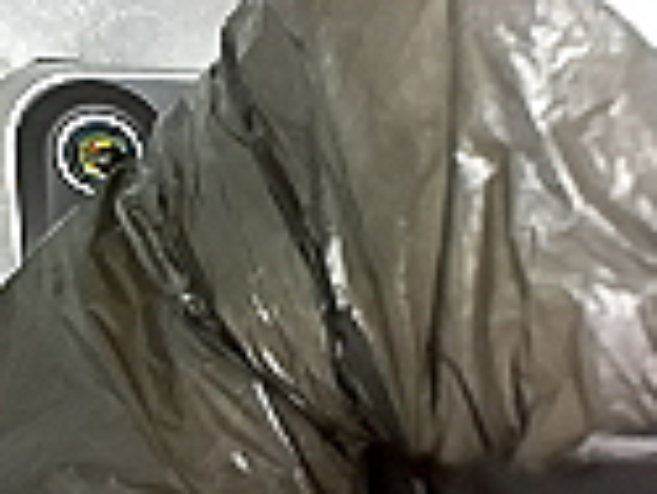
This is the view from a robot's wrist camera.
Estimate the distance from the camera to pixel (97, 134). Report lengths in centimetres. Tell me briefly.
Looks like 31.7 cm.
How much farther into the scene does pixel (60, 49) lie than pixel (454, 160), in centimetres? Tell me briefly.
by 43.3 cm
how far away is pixel (28, 165) from the camera in this shot
Report lengths in centimetres. Tell me briefly.
Approximately 31.3 cm.
Given pixel (155, 270) and pixel (202, 34), return the one closer to the camera. Tell me briefly.
That's pixel (155, 270).
From this vantage point, how far off is pixel (402, 260), in centimetres? Tell me briefly.
The depth is 12.2 cm.
Please determine how far apart pixel (402, 260) and pixel (155, 270) are. Report lengths in centimetres. Tell me briefly.
It comes to 8.1 cm.
